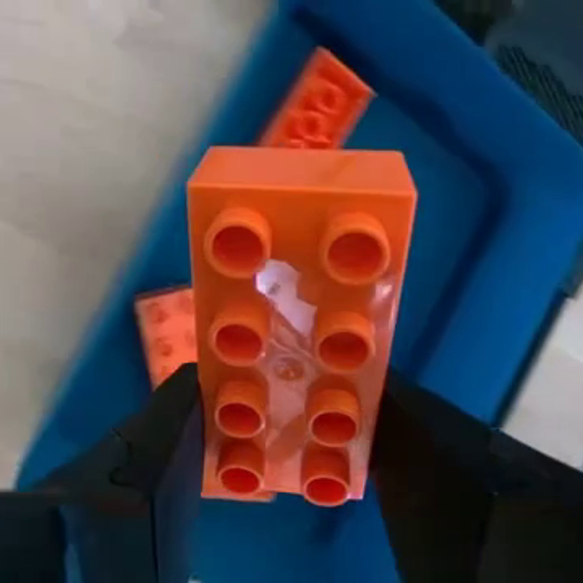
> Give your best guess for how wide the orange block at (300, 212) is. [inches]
1.2 inches.
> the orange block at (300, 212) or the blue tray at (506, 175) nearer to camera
The orange block.
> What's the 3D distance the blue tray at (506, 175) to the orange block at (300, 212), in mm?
259 millimetres.
